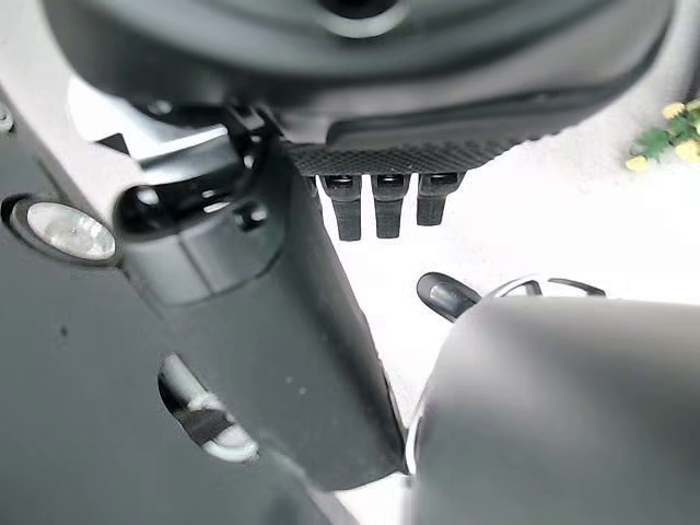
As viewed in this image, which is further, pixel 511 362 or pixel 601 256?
pixel 601 256

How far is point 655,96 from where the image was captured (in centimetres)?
50.2

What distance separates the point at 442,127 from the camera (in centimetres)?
6.4

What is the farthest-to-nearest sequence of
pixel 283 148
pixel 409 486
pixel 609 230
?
pixel 609 230 > pixel 409 486 > pixel 283 148

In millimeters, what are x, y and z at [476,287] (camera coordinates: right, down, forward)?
(220, 23, 561)

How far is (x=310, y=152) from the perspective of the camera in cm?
7.3

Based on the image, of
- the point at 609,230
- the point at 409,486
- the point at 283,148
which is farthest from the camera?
the point at 609,230

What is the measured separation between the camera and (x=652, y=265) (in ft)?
1.674

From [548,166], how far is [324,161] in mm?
583

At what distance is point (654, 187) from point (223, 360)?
26.98 inches

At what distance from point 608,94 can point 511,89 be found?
0.071 feet

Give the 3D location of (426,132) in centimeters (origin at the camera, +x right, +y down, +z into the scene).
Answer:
(1.6, -2.8, 6.6)

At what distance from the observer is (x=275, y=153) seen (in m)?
0.061

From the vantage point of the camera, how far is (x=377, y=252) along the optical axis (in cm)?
59.3

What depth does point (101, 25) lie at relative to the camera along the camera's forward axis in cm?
4.3

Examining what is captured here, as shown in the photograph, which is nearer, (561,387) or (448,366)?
(561,387)

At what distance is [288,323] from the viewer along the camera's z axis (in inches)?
2.58

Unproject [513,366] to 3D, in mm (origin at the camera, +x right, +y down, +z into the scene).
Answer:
(40, 22, 79)

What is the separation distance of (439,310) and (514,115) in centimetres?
52.4

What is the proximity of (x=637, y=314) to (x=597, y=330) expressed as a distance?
13 mm

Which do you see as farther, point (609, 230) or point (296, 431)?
point (609, 230)

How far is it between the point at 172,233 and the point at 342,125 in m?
0.036

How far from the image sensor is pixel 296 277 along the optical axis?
0.064m
